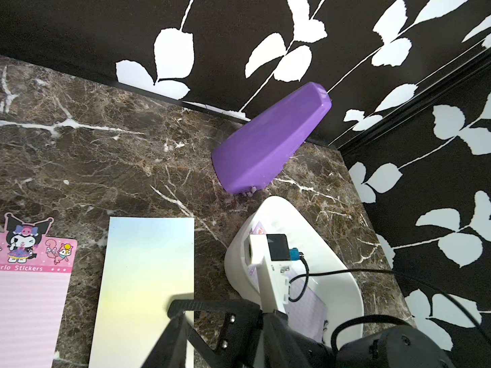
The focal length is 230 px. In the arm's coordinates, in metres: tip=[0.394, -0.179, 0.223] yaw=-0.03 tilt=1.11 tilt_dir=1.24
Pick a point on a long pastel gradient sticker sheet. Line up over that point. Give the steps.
Long pastel gradient sticker sheet: at (148, 273)
Where the gripper would land: (130, 337)
Offset right in the image ≈ 0.004 m
Offset up in the image ≈ 0.053 m
Image right, in the arm's axes = (cos(yaw), sin(yaw)) = (cos(-0.03), sin(-0.03)) = (1.000, -0.030)
Image up, in the arm's axes = (-sin(yaw), cos(yaw)) = (0.030, 1.000)
Move = offset right · image right + offset up · image up = 0.004 · (1.000, -0.030) + 0.053 · (0.030, 1.000) = (0.006, 0.053) m
Target = tip + move = (0.394, -0.179) + (0.006, 0.053) = (0.400, -0.126) m
Distance to move = √(0.006² + 0.053²) = 0.053 m
Already lined up (within 0.02 m)? 0.053 ≥ 0.02, so no
